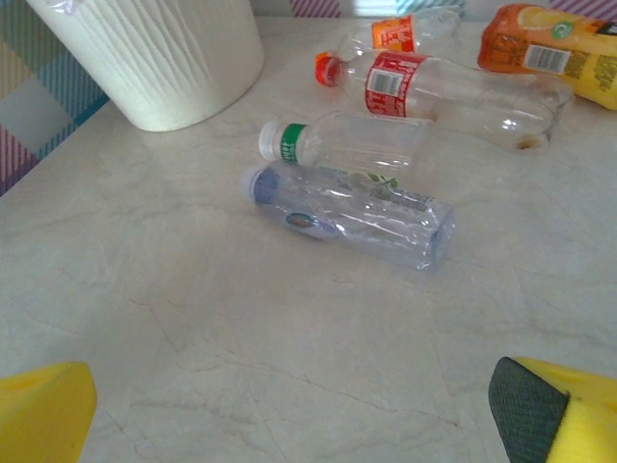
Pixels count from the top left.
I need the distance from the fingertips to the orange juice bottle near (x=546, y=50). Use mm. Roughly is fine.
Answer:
375
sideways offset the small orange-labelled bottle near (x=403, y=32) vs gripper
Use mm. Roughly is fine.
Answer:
right 117
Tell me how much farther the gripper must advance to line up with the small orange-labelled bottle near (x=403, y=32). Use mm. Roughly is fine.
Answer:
387
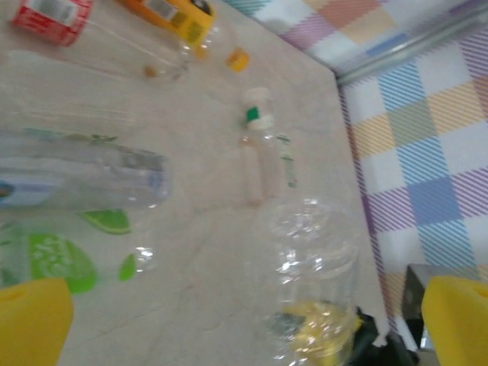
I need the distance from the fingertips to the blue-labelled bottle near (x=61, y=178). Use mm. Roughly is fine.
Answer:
211
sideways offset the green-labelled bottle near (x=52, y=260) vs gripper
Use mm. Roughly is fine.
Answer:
left 121
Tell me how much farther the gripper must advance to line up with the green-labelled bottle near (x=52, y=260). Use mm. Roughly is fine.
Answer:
103
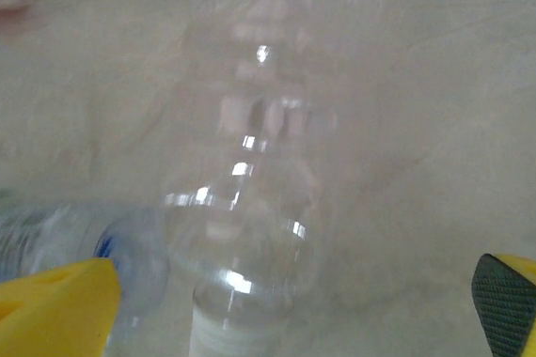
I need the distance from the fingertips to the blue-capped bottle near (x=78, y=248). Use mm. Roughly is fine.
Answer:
69
